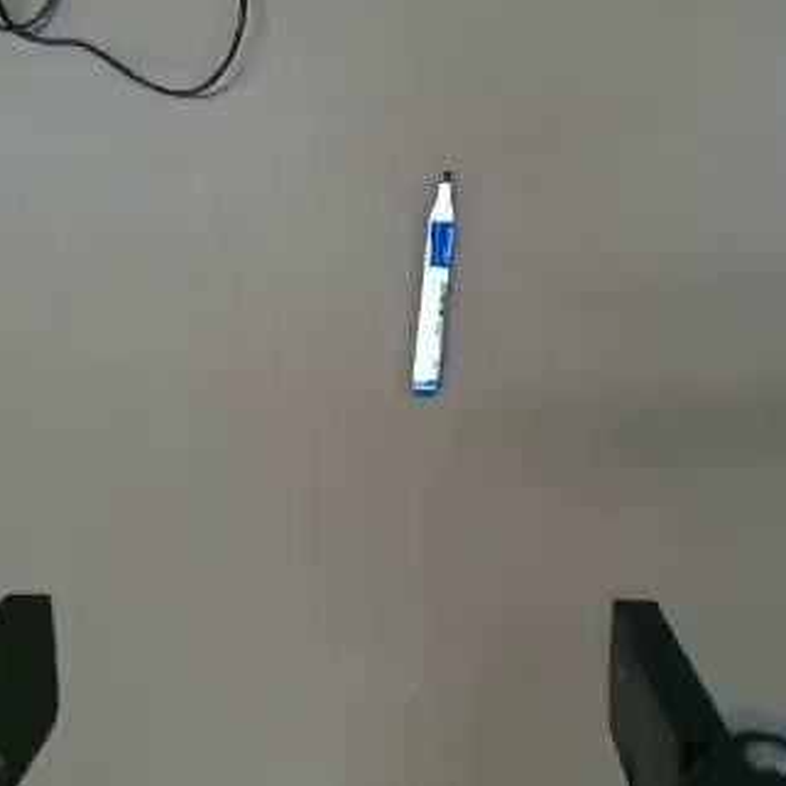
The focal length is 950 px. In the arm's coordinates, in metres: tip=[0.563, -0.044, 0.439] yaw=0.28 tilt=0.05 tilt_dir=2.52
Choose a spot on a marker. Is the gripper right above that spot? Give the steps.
Marker: pixel (434, 285)
Where the gripper would land: (409, 324)
Gap right in the picture ~ 0.015 m
Gap up in the picture ~ 0.025 m
Picture right, in the arm's axes = (cos(yaw), sin(yaw)) = (cos(0.28), sin(0.28)) = (0.961, 0.276)
Picture up, in the arm's axes = (-sin(yaw), cos(yaw)) = (-0.276, 0.961)
Move = gap right * picture right + gap up * picture up = 0.015 * (0.961, 0.276) + 0.025 * (-0.276, 0.961) = (0.008, 0.028) m
New position = tip + move = (0.563, -0.044) + (0.008, 0.028) = (0.571, -0.016) m
Length of the move = sqrt(0.008**2 + 0.028**2) = 0.029 m
Lined up (within 0.02 m)? 0.029 >= 0.02, so no
